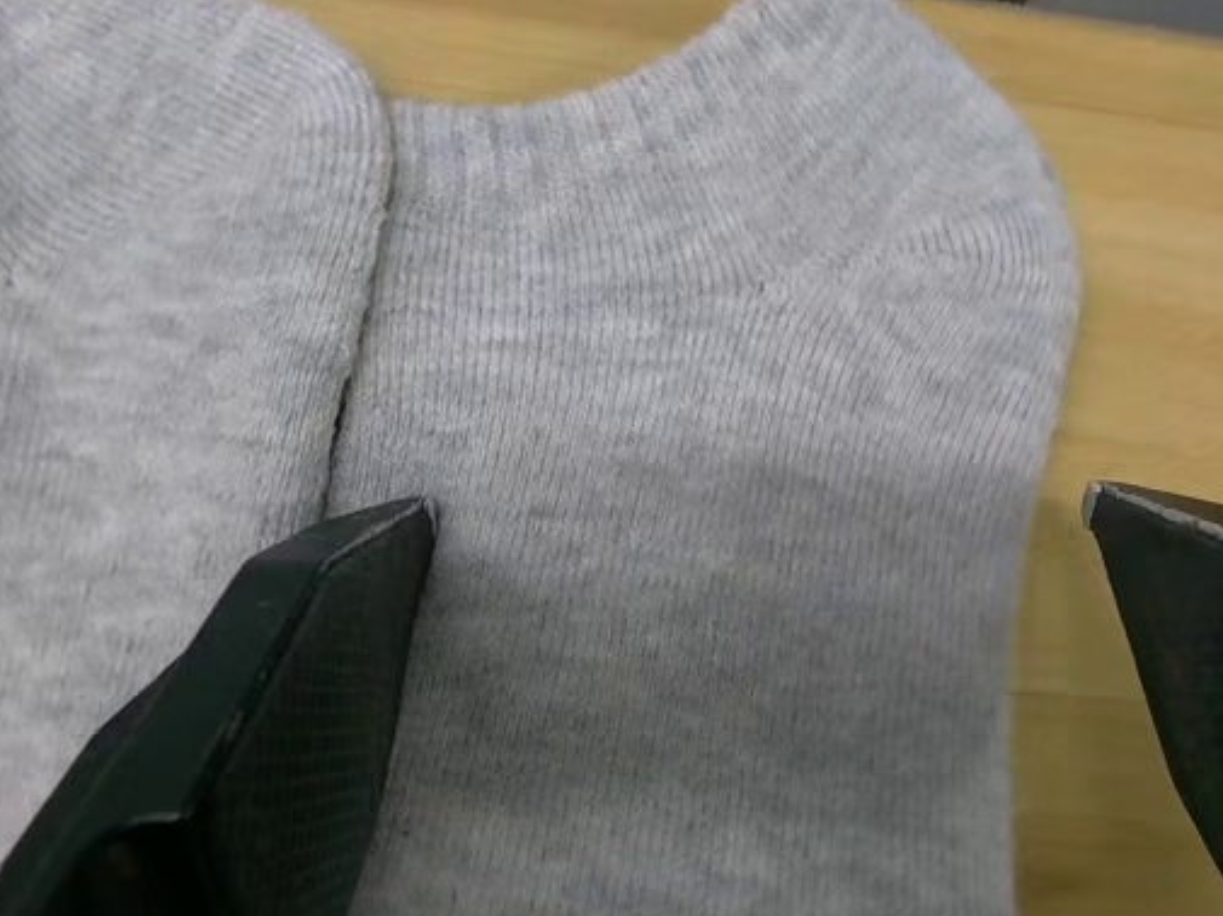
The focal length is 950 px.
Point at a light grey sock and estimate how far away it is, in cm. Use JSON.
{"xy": [720, 328], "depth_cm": 10.5}
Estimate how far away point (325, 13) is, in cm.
12.6
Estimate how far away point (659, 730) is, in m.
0.092
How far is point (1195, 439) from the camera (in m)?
0.113
